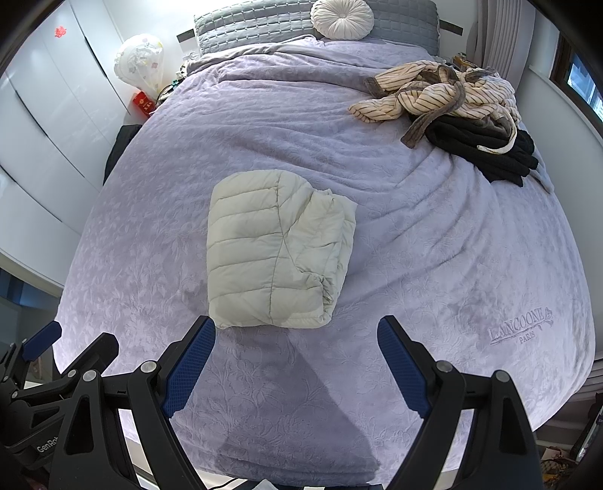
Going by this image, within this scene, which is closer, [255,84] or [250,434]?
[250,434]

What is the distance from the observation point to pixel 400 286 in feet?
1.215

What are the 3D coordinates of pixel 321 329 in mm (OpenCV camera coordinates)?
(40, 108, 359)

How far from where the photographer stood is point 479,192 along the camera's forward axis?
41.3 cm

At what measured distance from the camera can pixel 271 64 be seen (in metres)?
0.837

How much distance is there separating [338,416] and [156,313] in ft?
1.223

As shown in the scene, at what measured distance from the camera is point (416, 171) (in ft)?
1.512

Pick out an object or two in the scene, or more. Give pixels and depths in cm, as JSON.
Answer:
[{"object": "cream quilted puffer jacket", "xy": [275, 249], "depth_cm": 37.7}, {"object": "striped cream garment", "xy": [433, 92], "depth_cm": 41.9}, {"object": "lilac bedspread", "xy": [433, 233], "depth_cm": 38.7}]

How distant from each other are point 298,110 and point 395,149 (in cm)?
36.1

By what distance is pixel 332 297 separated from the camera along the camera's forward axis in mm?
337

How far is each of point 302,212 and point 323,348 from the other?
9.17 inches

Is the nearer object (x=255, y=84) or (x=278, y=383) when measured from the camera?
(x=278, y=383)

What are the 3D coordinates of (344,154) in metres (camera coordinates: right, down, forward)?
(0.118, -0.260, 0.520)

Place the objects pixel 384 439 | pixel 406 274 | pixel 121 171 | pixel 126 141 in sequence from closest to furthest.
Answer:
pixel 384 439
pixel 406 274
pixel 121 171
pixel 126 141

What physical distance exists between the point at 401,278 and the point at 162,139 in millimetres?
921

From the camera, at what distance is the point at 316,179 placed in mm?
487

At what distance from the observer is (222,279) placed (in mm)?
368

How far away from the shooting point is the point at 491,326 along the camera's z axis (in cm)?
30.9
